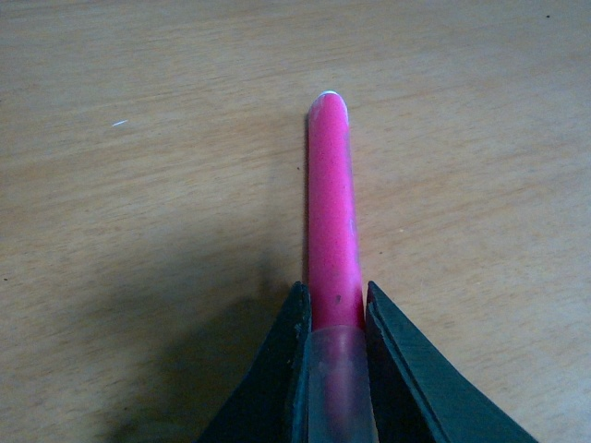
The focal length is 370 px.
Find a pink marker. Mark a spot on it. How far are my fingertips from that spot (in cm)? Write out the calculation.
Where the fingertips would meet: pixel (332, 293), depth: about 10.2 cm
Pink marker: pixel (333, 254), depth: about 10.4 cm
Forward = object depth - fingertip depth = 10.4 - 10.2 = 0.2 cm
Right of the fingertips: about 0.0 cm
Down from the fingertips: about -1.1 cm
Total distance = sqrt(forward^2 + right^2 + down^2) = sqrt(0.2^2 + 0.0^2 + (-1.1)^2) = 1.1 cm
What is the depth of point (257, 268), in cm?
11.7
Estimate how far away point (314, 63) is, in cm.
18.1
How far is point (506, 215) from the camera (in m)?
0.137
